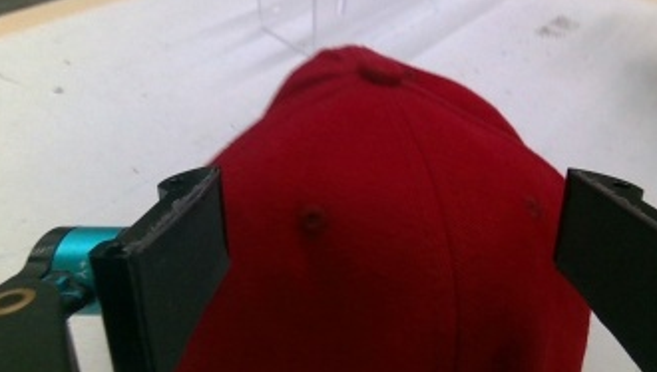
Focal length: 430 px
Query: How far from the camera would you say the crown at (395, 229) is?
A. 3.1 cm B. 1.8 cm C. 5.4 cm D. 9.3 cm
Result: D
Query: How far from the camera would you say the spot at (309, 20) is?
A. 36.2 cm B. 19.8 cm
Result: A
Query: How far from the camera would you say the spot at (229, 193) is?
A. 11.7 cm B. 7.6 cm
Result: A
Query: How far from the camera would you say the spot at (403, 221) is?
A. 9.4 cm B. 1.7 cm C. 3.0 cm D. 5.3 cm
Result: A
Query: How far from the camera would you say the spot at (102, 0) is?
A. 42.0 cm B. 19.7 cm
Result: A
